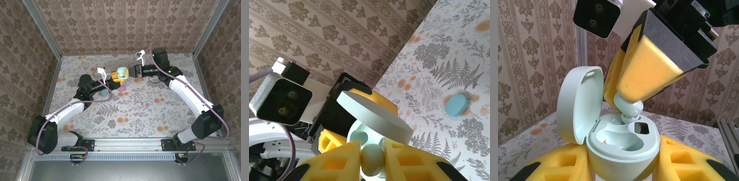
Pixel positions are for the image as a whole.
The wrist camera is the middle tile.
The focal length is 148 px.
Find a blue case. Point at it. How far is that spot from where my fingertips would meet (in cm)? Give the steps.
Where the fingertips would meet: pixel (372, 146), depth ≈ 9.3 cm
Blue case: pixel (456, 105), depth ≈ 36.0 cm
Forward = object depth − fingertip depth = 36.0 − 9.3 = 26.7 cm
Right of the fingertips ≈ 21.2 cm
Down from the fingertips ≈ 0.0 cm
Total distance = √(forward² + right² + down²) = √(26.7² + 21.2² + 0.0²) = 34.1 cm
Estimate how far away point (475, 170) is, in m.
0.30
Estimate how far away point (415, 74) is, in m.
0.55
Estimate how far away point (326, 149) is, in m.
0.14
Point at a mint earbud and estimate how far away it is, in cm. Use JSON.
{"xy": [372, 158], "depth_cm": 8.2}
